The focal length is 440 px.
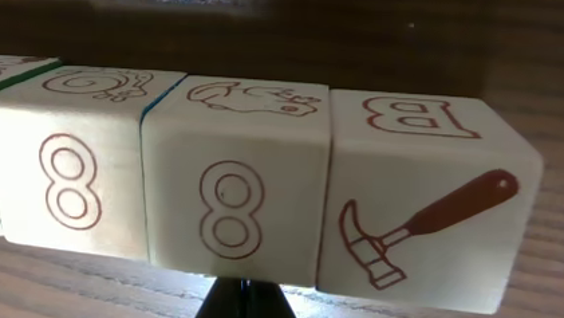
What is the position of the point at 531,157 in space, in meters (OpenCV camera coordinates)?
(0.035, 0.000, 0.064)

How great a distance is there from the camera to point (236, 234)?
0.07m

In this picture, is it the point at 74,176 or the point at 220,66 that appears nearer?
the point at 74,176

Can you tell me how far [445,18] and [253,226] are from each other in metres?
0.05

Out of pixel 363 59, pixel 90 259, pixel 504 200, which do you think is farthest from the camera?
pixel 90 259

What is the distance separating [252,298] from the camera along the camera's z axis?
0.252ft

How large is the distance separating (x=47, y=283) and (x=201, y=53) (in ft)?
0.28

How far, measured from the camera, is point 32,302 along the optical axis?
127mm

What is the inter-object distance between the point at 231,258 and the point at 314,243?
14 millimetres

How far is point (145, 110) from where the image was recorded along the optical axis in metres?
0.07

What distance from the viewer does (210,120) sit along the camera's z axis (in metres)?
0.07

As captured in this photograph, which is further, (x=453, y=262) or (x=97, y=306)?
(x=97, y=306)

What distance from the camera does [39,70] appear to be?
8.4 centimetres

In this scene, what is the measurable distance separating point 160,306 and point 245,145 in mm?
78

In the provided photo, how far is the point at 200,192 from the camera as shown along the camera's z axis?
0.226 ft

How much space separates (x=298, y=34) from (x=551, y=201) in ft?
0.21

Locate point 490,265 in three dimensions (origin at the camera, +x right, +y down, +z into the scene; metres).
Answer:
(0.032, 0.016, 0.071)

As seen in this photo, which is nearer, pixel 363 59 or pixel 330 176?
pixel 330 176

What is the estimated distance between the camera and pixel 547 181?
0.10 meters

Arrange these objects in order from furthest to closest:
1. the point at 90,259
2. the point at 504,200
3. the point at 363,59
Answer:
the point at 90,259 > the point at 363,59 > the point at 504,200

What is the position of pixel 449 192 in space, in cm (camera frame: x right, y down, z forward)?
(2.4, 0.5, 6.7)

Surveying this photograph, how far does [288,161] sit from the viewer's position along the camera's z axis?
66 mm
